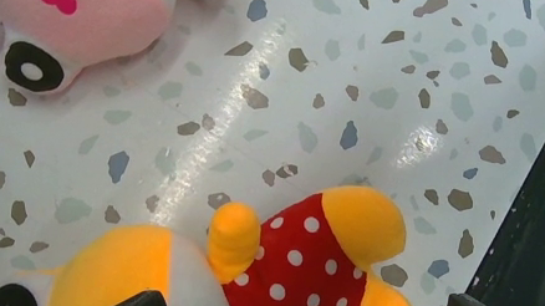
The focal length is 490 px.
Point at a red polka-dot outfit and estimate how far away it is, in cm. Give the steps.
Pixel: (296, 299)
Endpoints: (230, 301), (350, 261)
Size in pixels = √((350 − 230)² + (301 − 261)²) = 126 px
Real size ≈ 6.4 cm
Distance from the camera = focal length × real size / size in pixels = 490 × 6.4 / 126 = 24.9 cm
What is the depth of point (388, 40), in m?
0.333
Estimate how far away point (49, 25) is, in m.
0.237
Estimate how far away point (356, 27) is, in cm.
32.9
